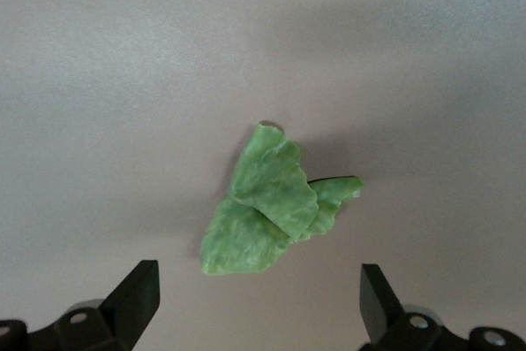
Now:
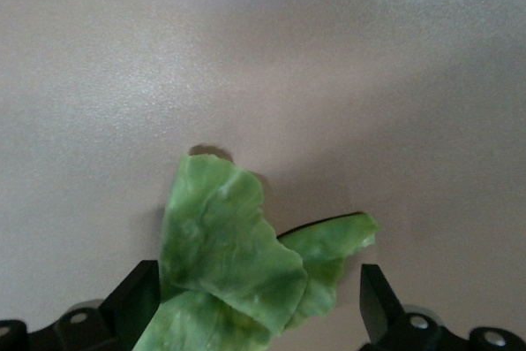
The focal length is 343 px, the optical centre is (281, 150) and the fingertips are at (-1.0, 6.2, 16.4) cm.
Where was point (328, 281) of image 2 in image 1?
[330, 212]
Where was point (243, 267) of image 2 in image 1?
[283, 195]
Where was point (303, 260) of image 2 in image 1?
[317, 198]
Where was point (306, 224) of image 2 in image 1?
[321, 178]
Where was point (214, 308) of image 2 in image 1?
[258, 221]
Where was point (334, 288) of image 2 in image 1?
[333, 216]
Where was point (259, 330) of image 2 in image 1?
[281, 239]
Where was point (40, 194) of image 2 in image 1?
[161, 135]
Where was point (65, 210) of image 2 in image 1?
[174, 148]
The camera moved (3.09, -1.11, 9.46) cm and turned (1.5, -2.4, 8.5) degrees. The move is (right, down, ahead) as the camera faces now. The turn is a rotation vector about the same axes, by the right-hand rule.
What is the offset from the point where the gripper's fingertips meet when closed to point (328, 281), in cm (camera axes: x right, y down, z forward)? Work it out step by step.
In image 1: (330, 212)
Lens distortion: small
Corrected for the turn = (330, 212) rotated by (-1.5, 2.4, -8.5) degrees = (354, 213)
Shift in y = 213 - 281 = -68 px
Pixels from centre = 213 - 150 = 63 px
Depth = (focal length * move down - pixels from centre * move ahead) / shift = (343 * (-1.11) - 63 * 9.46) / (-68) = (-380.73 - 595.98) / (-68) = -976.71 / (-68) = 14.4 cm
Right of the camera = (x - centre x) * depth / focal length = (328 - 281) * 14.4 / 343 = 2.0 cm
Down from the camera = (y - centre y) * depth / focal length = (281 - 150) * 14.4 / 343 = 5.5 cm
Offset = (right, down, depth) - fingertips = (2.0, 5.5, 14.4) - (-1.0, 6.2, 16.4) = (3.0, -0.7, -2.0) cm
Would closing now pinch that exact spot? maybe
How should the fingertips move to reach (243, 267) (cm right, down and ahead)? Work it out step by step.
In image 1: (283, 195)
Lens distortion: small
Corrected for the turn = (283, 195) rotated by (-1.5, 2.4, -8.5) degrees = (305, 202)
Shift in y = 202 - 267 = -65 px
Pixels from centre = 202 - 150 = 52 px
Depth = (focal length * move down - pixels from centre * move ahead) / shift = (343 * (-1.11) - 52 * 9.46) / (-65) = (-380.73 - 491.92) / (-65) = -872.65 / (-65) = 13.4 cm
Right of the camera = (x - centre x) * depth / focal length = (243 - 281) * 13.4 / 343 = -1.5 cm
Down from the camera = (y - centre y) * depth / focal length = (267 - 150) * 13.4 / 343 = 4.6 cm
Offset = (right, down, depth) - fingertips = (-1.5, 4.6, 13.4) - (-1.0, 6.2, 16.4) = (-0.5, -1.6, -3.0) cm
Would closing now pinch that exact spot? no
